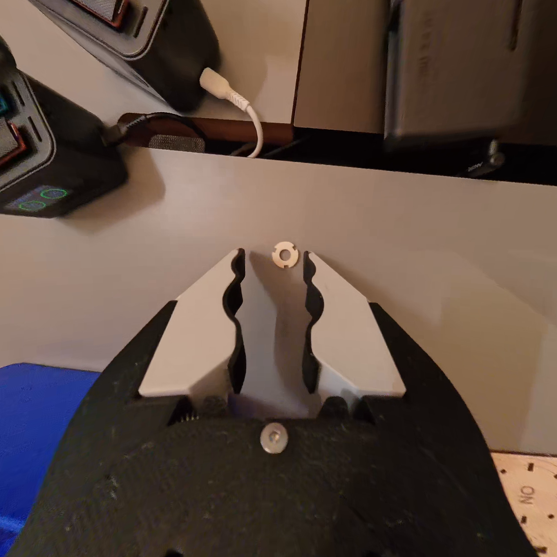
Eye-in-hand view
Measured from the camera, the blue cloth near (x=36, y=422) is 5.2 in away.
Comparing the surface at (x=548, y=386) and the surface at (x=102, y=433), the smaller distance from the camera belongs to the surface at (x=102, y=433).
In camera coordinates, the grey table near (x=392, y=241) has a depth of 5.7 in.
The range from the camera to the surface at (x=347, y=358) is 2.8 in.
